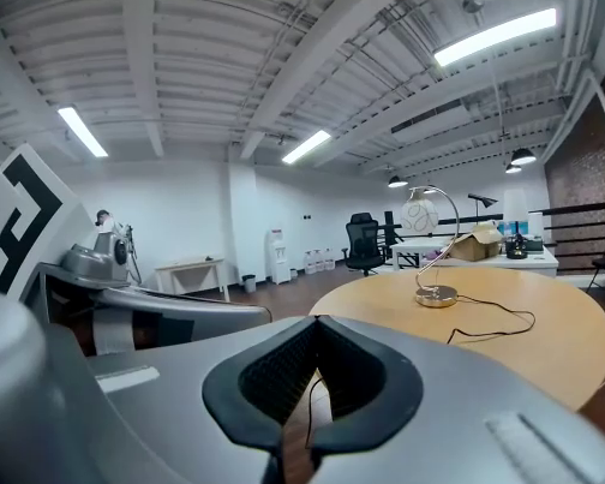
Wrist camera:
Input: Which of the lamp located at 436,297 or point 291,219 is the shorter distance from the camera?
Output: The closer one is the lamp located at 436,297.
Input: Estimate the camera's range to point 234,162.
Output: Approximately 3.43 metres.
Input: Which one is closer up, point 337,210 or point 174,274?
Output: Looks like point 174,274.
